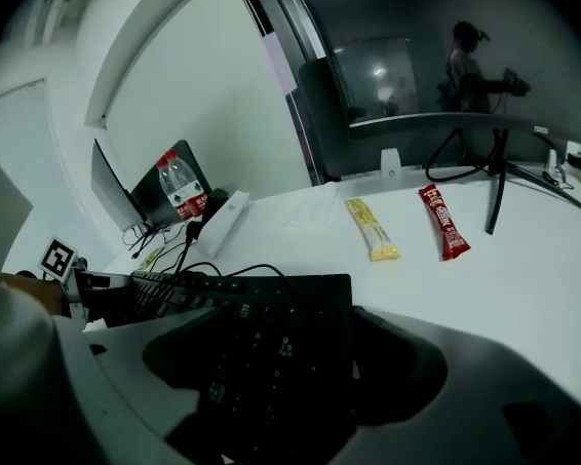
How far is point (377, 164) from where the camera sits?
275mm

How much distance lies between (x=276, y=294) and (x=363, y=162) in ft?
0.98

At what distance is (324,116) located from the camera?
24.7 centimetres

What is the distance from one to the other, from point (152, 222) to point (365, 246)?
3.121 ft

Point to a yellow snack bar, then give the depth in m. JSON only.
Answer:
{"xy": [373, 232], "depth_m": 0.154}

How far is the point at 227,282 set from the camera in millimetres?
137

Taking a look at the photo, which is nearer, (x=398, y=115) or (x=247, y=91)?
(x=398, y=115)

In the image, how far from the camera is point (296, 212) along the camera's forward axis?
268 millimetres

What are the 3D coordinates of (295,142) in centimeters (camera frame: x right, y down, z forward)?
(1.6, -30.7, 48.2)

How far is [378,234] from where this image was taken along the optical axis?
0.15 m

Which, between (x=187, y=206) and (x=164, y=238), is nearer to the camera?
(x=187, y=206)

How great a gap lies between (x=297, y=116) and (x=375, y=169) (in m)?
0.35

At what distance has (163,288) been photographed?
147mm

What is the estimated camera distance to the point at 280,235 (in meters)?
0.22

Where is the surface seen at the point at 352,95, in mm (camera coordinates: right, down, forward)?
(62, -137, 119)

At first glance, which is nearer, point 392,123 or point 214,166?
point 392,123

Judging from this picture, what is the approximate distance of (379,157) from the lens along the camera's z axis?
0.870 ft

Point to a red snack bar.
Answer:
(444,223)

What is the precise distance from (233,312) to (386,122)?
9.09 inches
